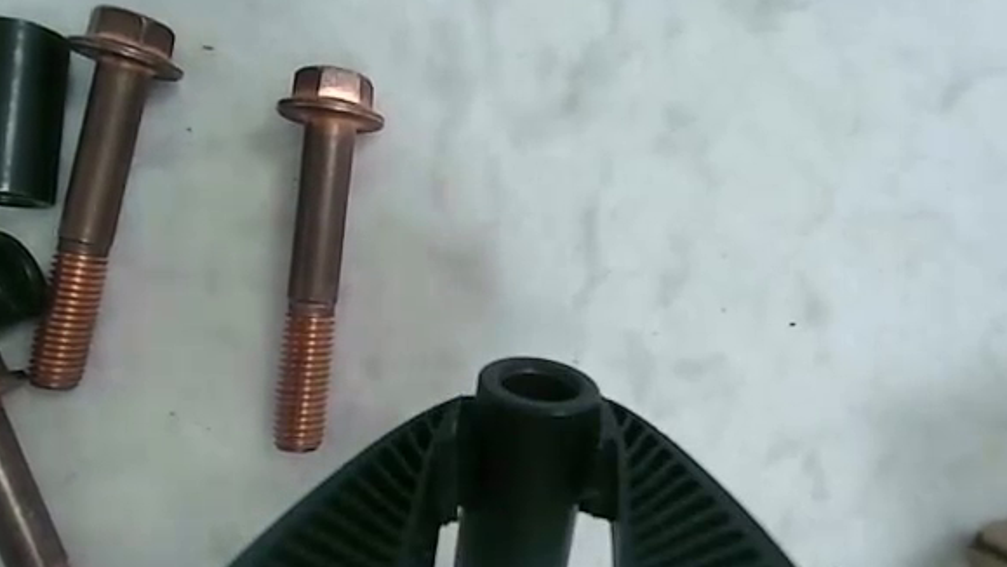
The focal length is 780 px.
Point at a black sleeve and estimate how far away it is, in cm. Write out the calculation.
Position in the image: (524, 479)
Endpoints: (460, 467), (581, 499)
Size in the image = √((581 − 460)² + (499 − 467)²) = 125 px
Real size ≈ 2.0 cm
Distance from the camera = focal length × real size ÷ size in the image = 780 × 2.0 ÷ 125 = 12.5 cm
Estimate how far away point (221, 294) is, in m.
0.16
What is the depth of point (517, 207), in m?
0.16
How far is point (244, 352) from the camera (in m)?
0.16
